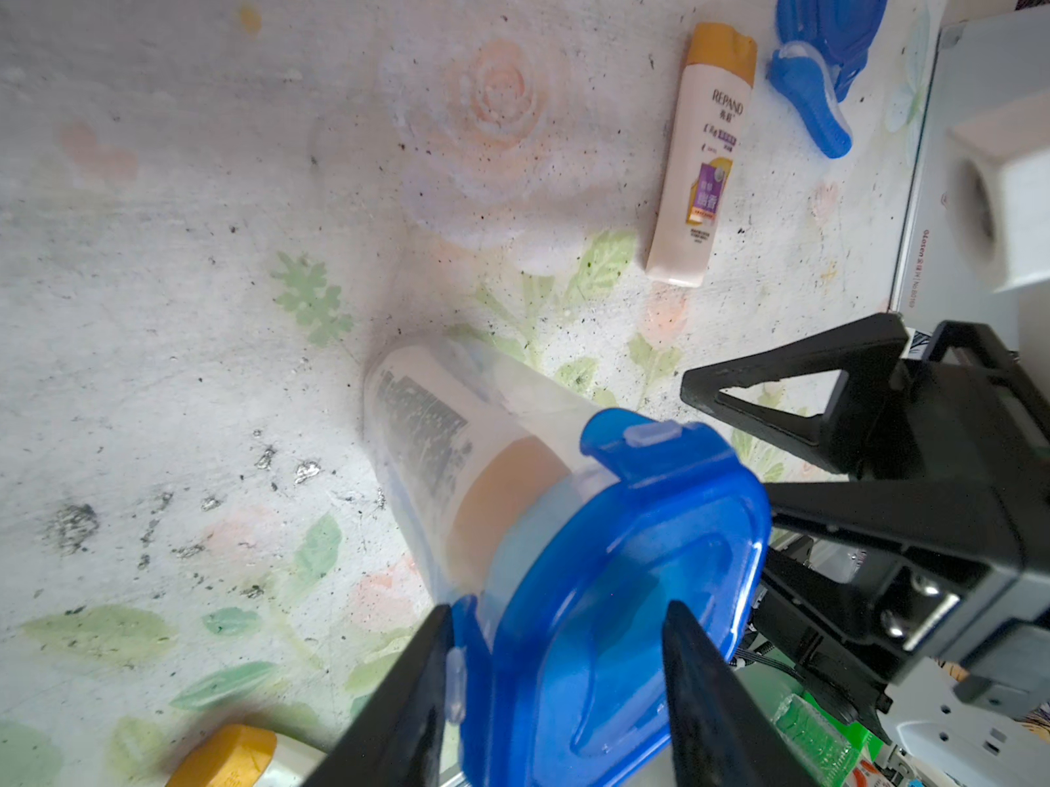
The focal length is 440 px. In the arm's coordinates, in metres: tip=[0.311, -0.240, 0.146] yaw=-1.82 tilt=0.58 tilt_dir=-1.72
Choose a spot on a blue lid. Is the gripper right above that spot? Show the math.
Blue lid: pixel (566, 719)
Where the gripper would land: (563, 630)
Gap right in the image ≈ -0.005 m
Gap up in the image ≈ -0.012 m
Image right, in the arm's axes = (cos(yaw), sin(yaw)) = (cos(-1.82), sin(-1.82)) = (-0.247, -0.969)
Image up, in the arm's axes = (-sin(yaw), cos(yaw)) = (0.969, -0.247)
Move = gap right × image right + gap up × image up = -0.005 × (-0.247, -0.969) + (-0.012) × (0.969, -0.247) = (-0.010, 0.008) m
New position = tip + move = (0.311, -0.240) + (-0.010, 0.008) = (0.301, -0.232) m
Distance to move = √((-0.010)² + 0.008²) = 0.013 m
Lined up (within 0.02 m)? 0.013 < 0.02, so yes
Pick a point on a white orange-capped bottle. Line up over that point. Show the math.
White orange-capped bottle: pixel (718, 75)
Where the gripper would land: (563, 630)
Gap right in the image ≈ 0.171 m
Gap up in the image ≈ 0.126 m
Image right, in the arm's axes = (cos(yaw), sin(yaw)) = (cos(-1.82), sin(-1.82)) = (-0.247, -0.969)
Image up, in the arm's axes = (-sin(yaw), cos(yaw)) = (0.969, -0.247)
Move = gap right × image right + gap up × image up = 0.171 × (-0.247, -0.969) + 0.126 × (0.969, -0.247) = (0.080, -0.197) m
New position = tip + move = (0.311, -0.240) + (0.080, -0.197) = (0.391, -0.437) m
Distance to move = √(0.080² + (-0.197)²) = 0.213 m
Already lined up (within 0.02 m)? 0.213 ≥ 0.02, so no
